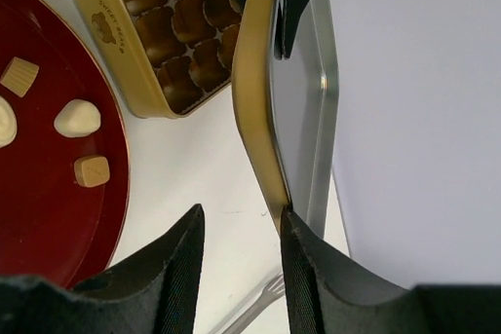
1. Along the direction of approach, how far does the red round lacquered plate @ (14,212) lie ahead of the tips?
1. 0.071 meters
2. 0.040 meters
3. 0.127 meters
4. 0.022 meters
1.
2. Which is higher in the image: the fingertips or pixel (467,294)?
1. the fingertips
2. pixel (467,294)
1.
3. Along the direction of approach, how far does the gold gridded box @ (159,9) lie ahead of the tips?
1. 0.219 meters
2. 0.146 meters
1.
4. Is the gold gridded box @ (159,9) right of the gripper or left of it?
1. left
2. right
1.
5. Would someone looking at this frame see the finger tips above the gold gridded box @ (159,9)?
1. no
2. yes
1.
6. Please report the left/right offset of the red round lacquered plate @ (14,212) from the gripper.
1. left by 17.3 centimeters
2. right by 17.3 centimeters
1.
